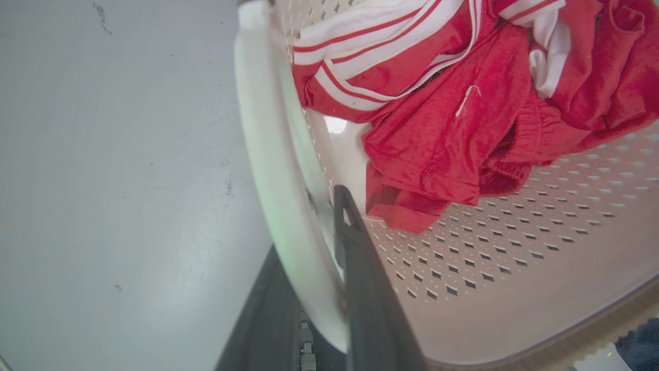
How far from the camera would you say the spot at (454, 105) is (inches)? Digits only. 9.8
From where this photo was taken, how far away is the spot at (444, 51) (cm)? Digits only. 24.7
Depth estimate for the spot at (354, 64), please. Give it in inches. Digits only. 9.3
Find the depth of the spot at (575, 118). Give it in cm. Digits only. 22.4
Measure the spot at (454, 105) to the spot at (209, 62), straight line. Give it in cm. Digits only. 33.6
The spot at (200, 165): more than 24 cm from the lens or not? Yes.
